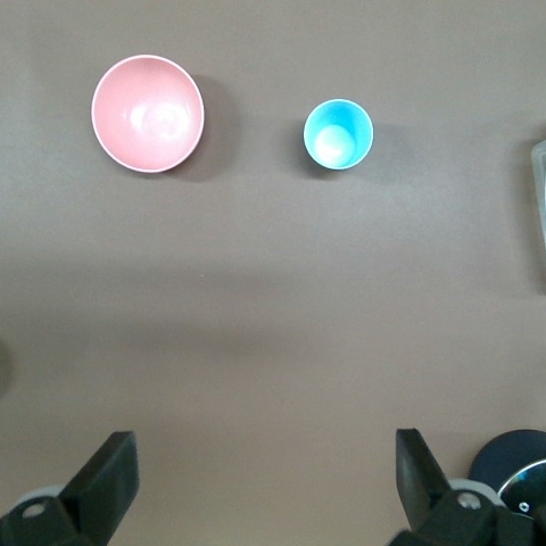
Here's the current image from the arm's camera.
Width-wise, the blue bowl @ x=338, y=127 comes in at 3.2 inches.
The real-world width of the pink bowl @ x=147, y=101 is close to 5.2 inches.
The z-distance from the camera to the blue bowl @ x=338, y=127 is 21.6 inches.
